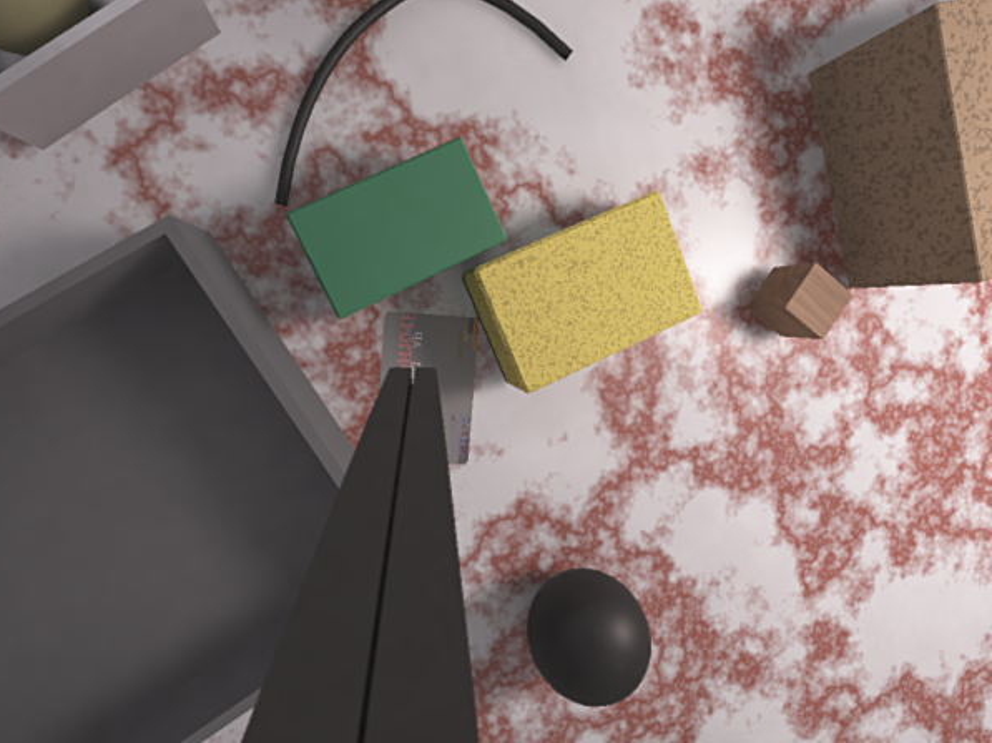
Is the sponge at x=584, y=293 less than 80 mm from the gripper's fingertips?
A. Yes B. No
B. No
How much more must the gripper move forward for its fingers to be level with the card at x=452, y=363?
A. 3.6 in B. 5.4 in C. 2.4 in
B. 5.4 in
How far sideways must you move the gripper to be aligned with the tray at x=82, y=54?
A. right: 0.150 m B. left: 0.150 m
B. left: 0.150 m
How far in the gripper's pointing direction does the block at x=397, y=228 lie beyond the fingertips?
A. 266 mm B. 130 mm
B. 130 mm
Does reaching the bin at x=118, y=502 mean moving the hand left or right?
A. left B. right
A. left
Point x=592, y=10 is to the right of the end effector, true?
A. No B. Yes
B. Yes
